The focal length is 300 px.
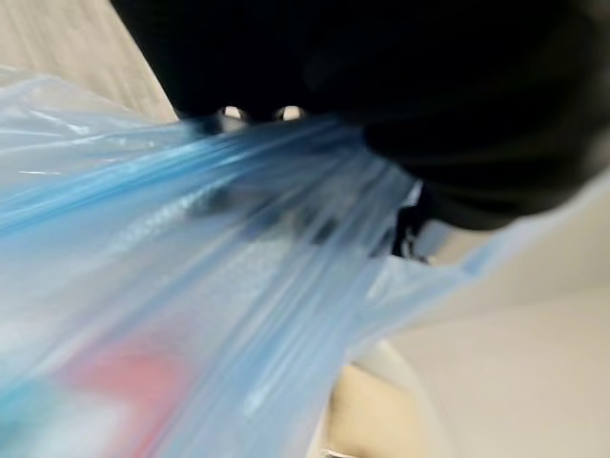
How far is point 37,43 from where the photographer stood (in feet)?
2.508

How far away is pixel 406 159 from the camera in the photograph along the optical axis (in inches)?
2.73

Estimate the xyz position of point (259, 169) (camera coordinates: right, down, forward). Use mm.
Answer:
(-18, -27, 105)

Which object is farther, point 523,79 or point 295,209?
point 295,209

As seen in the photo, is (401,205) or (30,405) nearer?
(401,205)

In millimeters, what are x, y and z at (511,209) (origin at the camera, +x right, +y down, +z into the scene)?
(46, -8, 68)

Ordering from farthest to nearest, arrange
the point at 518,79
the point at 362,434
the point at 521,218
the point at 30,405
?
the point at 362,434 → the point at 30,405 → the point at 521,218 → the point at 518,79

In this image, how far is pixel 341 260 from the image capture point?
153 mm

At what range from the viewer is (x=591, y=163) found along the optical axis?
0.054m

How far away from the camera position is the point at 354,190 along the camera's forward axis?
10.5 cm

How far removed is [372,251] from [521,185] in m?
0.057

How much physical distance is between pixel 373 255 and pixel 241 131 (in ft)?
0.209

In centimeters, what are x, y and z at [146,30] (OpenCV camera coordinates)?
(-3.7, -4.9, 6.7)

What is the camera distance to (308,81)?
0.062 metres

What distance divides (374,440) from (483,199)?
37.03 inches

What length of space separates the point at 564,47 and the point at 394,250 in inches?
2.37

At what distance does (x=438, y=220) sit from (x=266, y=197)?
0.228 ft

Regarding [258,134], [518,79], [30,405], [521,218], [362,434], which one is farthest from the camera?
[362,434]

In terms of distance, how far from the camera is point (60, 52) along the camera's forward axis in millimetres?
824

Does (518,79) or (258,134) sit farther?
(258,134)

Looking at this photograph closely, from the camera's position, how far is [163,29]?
0.067 meters

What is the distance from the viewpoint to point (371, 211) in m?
0.104
